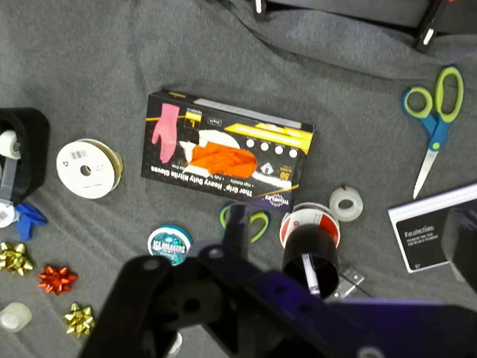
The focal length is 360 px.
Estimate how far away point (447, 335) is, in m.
0.084
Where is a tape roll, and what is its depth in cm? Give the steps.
Position in the image: (345, 193)
Opposite edges: (337, 189), (355, 219)
Size in pixels = √((355 - 337)² + (219 - 189)²) = 35 px
Physical size ≈ 5.8 cm
Depth = focal length × physical size / size in pixels = 360 × 5.8 / 35 = 59.7 cm
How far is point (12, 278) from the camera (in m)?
0.742
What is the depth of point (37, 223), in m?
0.681
